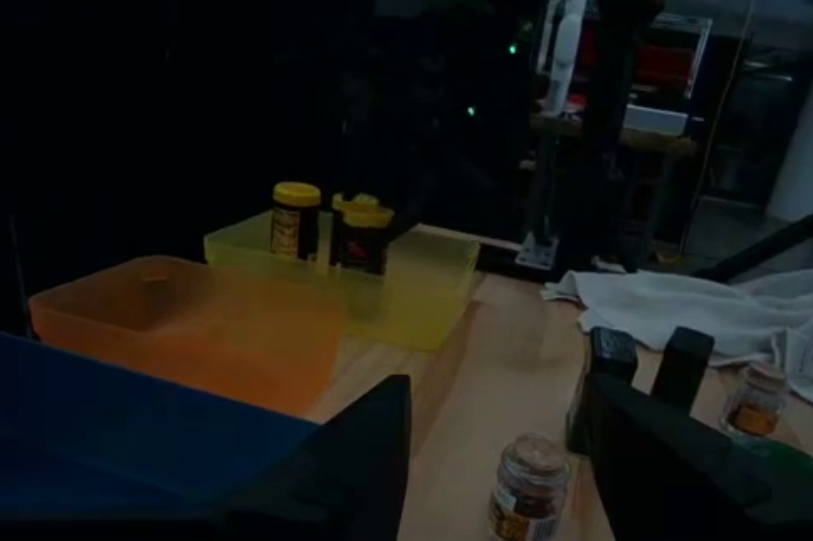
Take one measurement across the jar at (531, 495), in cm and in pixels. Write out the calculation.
True span ≈ 4.1 cm
Opposite edges: (493, 486), (563, 503)
Span in pixels = √((563 - 493)² + (503 - 486)²) = 72 px
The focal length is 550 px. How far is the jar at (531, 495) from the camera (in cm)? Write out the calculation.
Depth = focal length · true span / span in pixels = 550 · 4.1 / 72 = 31.3 cm
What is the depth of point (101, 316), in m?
0.418
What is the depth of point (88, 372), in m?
0.310
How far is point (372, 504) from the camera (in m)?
0.071
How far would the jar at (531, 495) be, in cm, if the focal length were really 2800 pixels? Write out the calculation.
Depth = focal length · true span / span in pixels = 2800 · 4.1 / 72 = 159.4 cm
